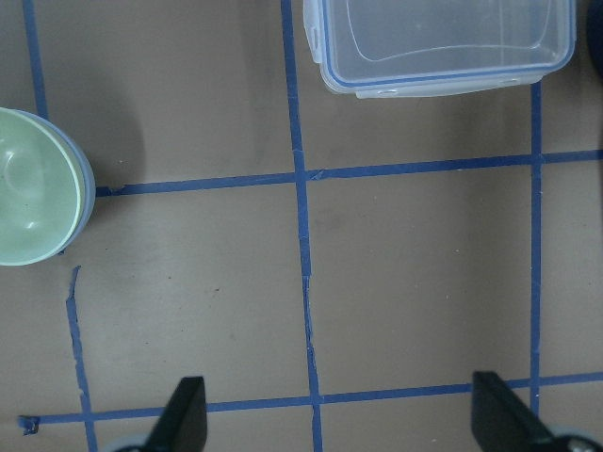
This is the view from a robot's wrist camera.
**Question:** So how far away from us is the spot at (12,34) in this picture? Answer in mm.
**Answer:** 414

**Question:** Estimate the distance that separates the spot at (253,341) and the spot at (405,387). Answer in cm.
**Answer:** 17.1

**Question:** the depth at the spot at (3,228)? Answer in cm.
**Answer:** 41.6

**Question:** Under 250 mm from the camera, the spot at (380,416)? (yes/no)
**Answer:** No

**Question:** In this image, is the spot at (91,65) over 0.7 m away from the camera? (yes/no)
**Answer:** No

